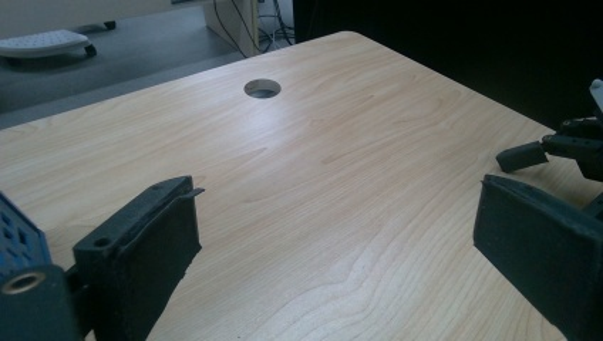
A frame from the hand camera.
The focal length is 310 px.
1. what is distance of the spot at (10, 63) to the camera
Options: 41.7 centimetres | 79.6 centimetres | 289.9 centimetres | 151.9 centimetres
151.9 centimetres
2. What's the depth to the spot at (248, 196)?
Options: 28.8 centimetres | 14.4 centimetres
28.8 centimetres
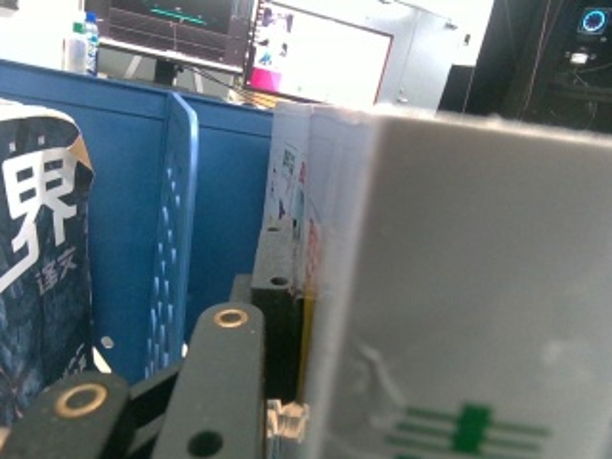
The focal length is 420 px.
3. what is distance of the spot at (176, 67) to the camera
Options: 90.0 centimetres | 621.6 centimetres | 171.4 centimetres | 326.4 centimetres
171.4 centimetres
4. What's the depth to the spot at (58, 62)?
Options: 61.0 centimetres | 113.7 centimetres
113.7 centimetres
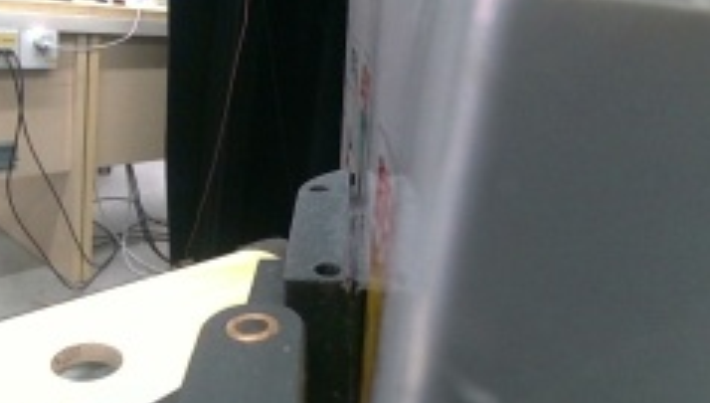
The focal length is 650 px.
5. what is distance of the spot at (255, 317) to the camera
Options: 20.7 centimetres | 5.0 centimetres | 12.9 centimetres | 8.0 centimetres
8.0 centimetres
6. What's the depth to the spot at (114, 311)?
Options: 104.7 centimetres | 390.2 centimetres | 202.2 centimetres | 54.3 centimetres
54.3 centimetres
